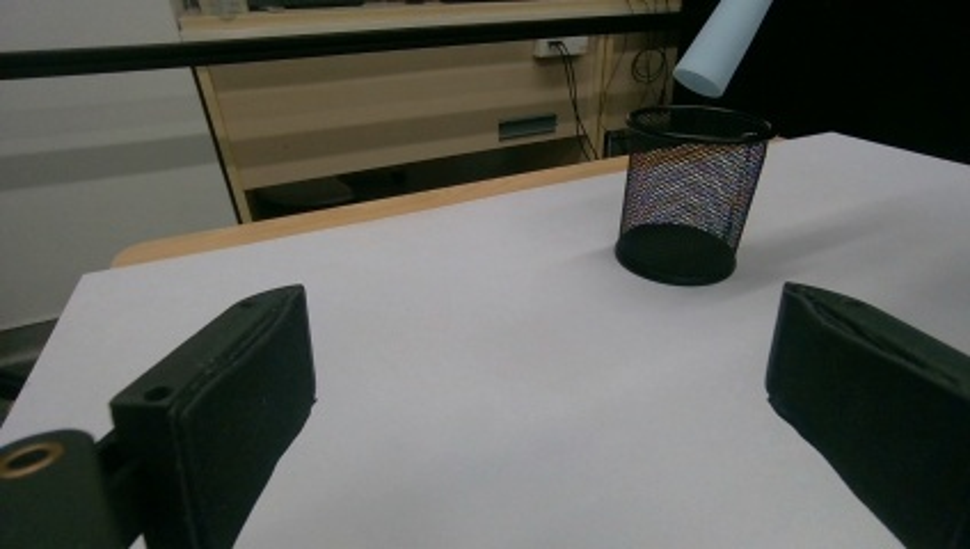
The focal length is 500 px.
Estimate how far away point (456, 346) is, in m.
0.28
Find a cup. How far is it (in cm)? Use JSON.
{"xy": [698, 145], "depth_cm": 27.9}
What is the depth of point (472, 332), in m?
0.29
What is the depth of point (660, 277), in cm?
32.7
